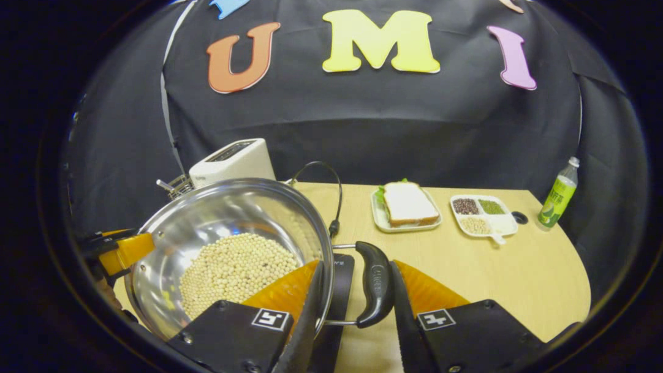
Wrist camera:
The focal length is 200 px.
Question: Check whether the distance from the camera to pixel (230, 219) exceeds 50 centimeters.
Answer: No.

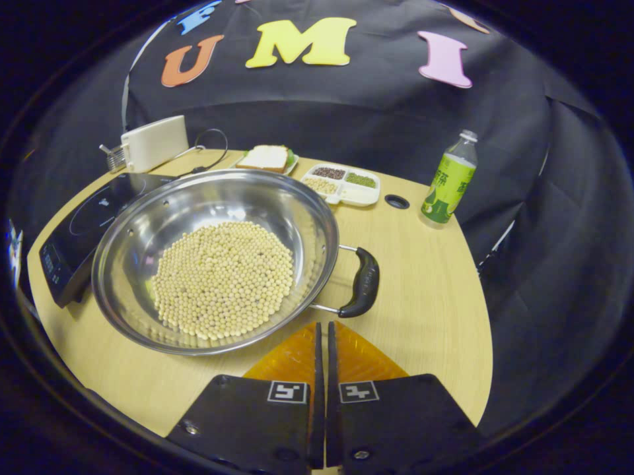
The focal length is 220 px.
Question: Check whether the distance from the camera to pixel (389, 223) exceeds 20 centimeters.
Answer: Yes.

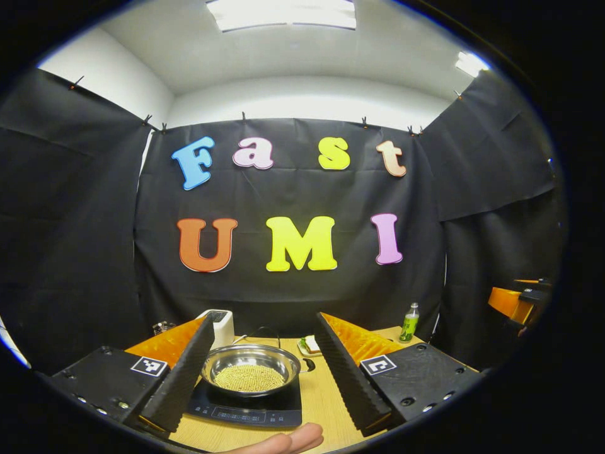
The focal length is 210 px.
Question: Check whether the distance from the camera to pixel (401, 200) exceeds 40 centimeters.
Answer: Yes.

